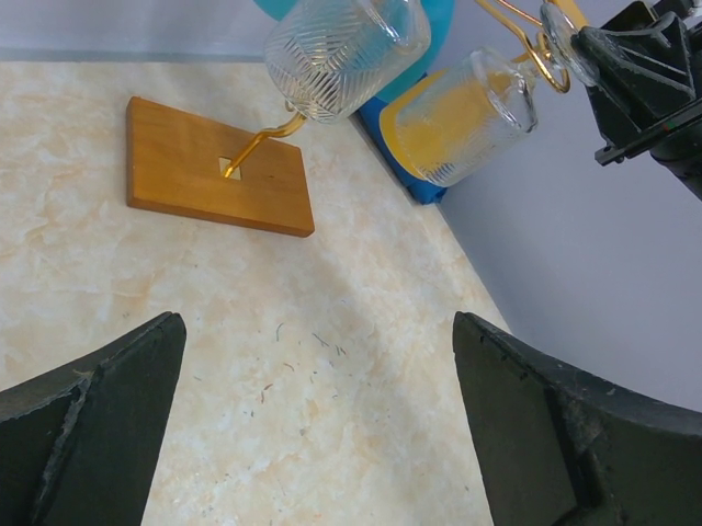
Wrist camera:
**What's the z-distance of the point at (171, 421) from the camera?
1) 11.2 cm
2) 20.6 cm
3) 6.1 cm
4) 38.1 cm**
4

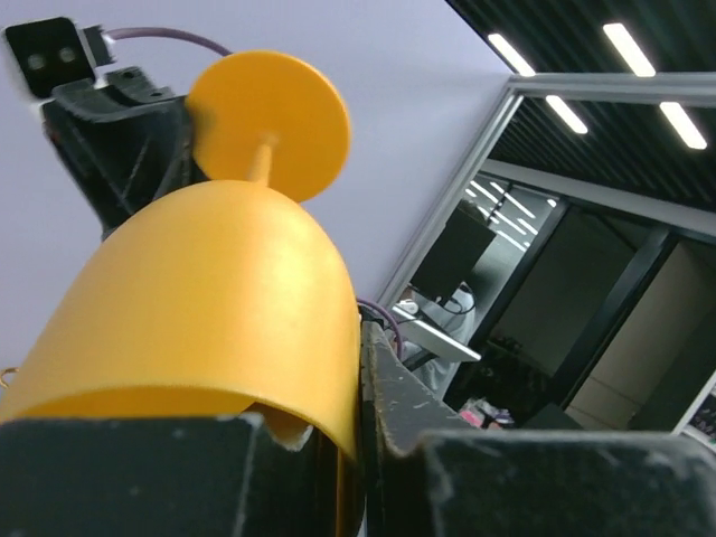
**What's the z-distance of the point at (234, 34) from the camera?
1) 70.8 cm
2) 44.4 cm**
1

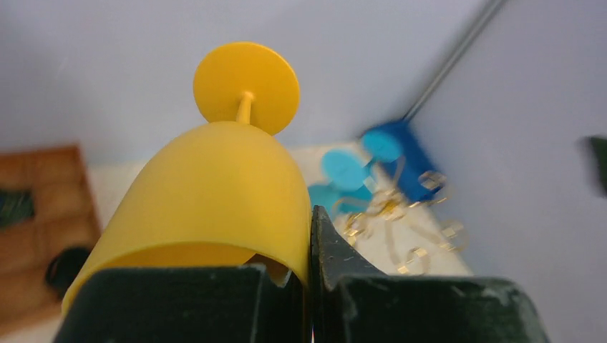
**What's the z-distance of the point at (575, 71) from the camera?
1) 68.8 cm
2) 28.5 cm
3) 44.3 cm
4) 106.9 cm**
1

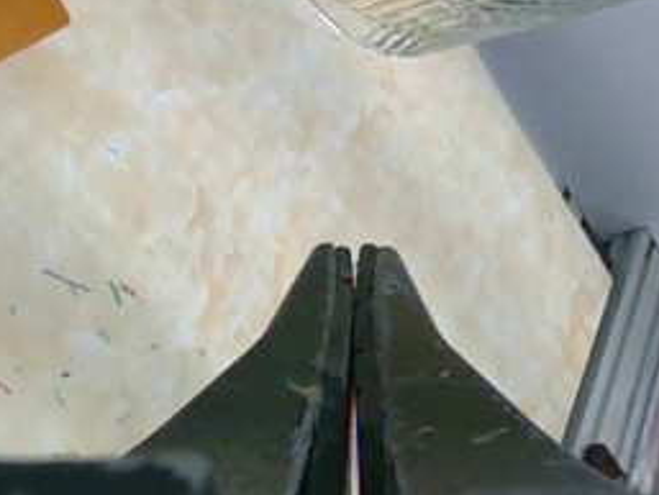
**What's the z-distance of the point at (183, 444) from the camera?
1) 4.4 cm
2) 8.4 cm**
2

